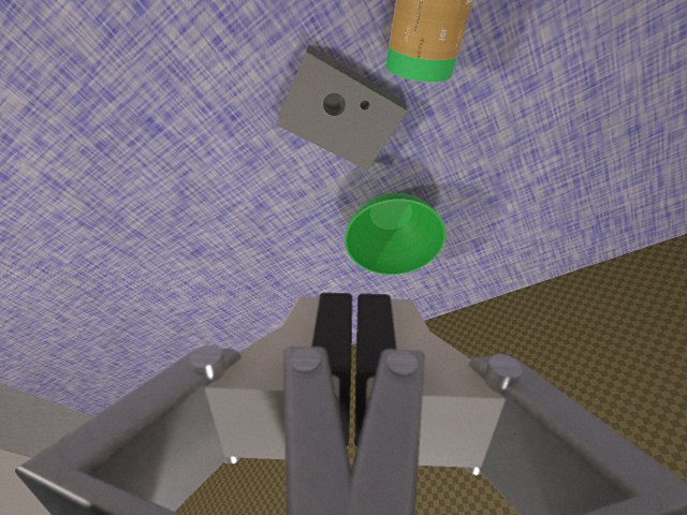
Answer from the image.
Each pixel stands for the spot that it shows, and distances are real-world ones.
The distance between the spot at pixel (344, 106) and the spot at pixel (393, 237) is 16 centimetres.
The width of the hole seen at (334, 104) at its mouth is 2 centimetres.
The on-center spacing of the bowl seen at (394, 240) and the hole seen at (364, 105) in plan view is 13 centimetres.
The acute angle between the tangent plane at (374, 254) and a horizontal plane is 62 degrees.
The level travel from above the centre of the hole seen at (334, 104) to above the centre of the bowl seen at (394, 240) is 14 centimetres.
